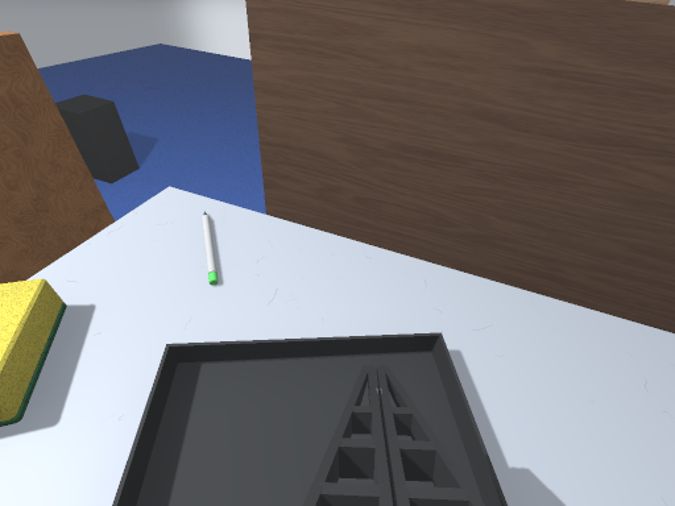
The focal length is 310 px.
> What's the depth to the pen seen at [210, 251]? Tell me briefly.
Close to 0.352 m.
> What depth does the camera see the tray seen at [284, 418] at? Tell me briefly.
Depth: 0.236 m.
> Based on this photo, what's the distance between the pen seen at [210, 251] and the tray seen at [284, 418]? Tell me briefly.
~0.199 m
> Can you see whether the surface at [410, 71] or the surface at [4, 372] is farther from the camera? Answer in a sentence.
The surface at [410, 71], it's more distant.
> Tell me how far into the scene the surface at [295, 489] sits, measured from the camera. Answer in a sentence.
The camera is 0.205 m from the surface at [295, 489].
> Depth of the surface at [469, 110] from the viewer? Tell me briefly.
Looks like 0.497 m.
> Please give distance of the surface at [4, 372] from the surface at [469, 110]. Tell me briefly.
0.604 m or so.
